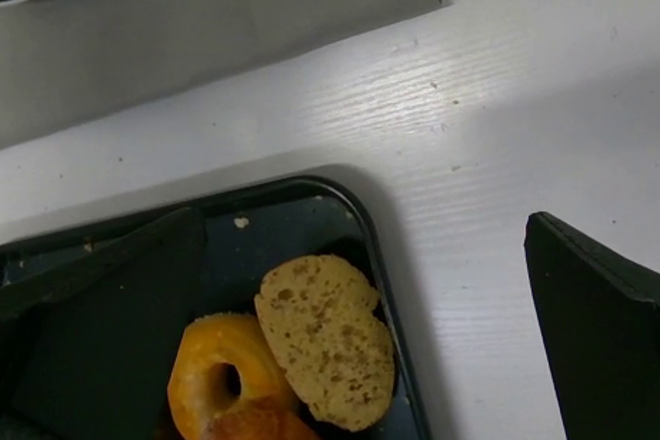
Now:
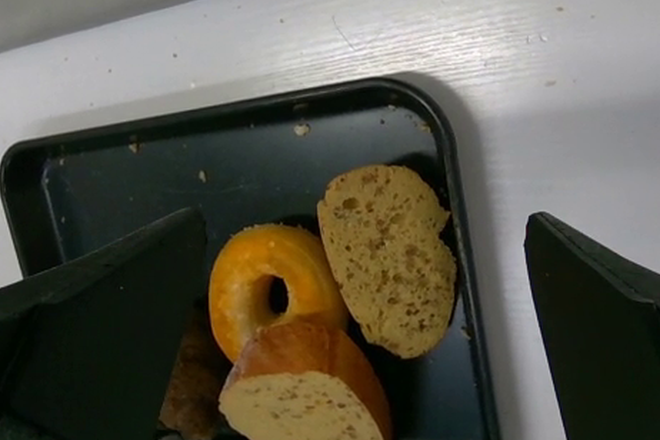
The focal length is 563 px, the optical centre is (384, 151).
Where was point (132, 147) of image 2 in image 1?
[87, 247]
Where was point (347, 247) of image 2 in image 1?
[287, 334]
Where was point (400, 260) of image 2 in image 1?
[338, 340]
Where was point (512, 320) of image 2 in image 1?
[449, 385]
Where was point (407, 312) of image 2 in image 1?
[351, 387]
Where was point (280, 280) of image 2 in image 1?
[232, 367]
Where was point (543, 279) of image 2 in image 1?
on the gripper
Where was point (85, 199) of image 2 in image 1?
hidden
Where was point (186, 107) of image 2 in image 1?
[134, 207]
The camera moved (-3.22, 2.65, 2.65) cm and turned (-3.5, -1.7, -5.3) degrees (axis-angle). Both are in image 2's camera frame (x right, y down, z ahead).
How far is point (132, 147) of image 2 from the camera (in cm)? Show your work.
In image 1: (87, 247)
Lens distortion: small
Without the rotation = (87, 247) rotated by (3.5, 1.7, 5.3) degrees = (104, 184)
Parallax in y = 184 − 147 = 37 px
Pixels from centre = 184 − 151 = 33 px
Depth = (focal length × move down − pixels from centre × move ahead) / parallax = (563 × 2.65 − 33 × 2.65) / 37 = (1491.95 − 87.45) / 37 = 1404.5 / 37 = 38.0 cm
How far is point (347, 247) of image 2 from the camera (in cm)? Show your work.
In image 1: (287, 334)
Lens distortion: small
Without the rotation = (287, 334) rotated by (3.5, 1.7, 5.3) degrees = (291, 287)
Parallax in x = 291 − 347 = -56 px
Pixels from centre = 291 − 384 = -93 px
Depth = (focal length × move right − pixels from centre × move ahead) / parallax = (563 × (-3.22) − (-93) × 2.65) / (-56) = (-1812.86 − (-246.45)) / (-56) = -1566.41 / (-56) = 28.0 cm
